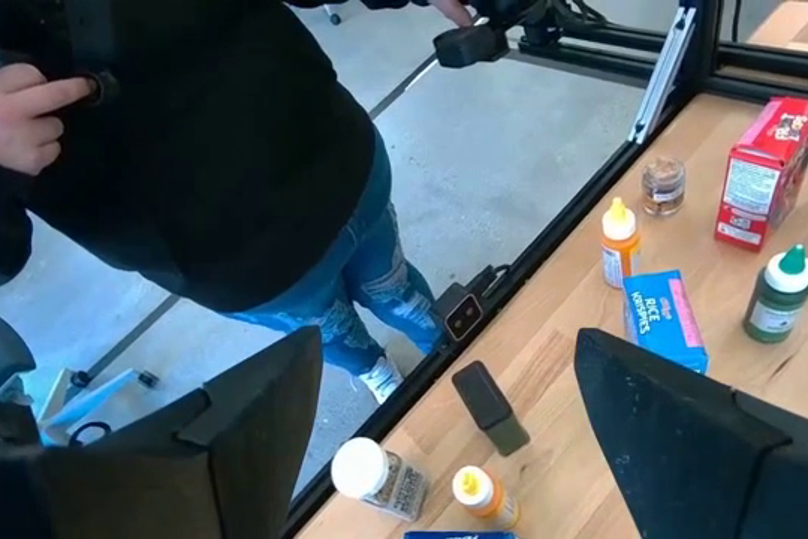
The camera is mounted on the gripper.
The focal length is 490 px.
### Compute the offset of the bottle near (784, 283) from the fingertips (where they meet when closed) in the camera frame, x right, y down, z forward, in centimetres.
(26.9, -0.6, 24.7)

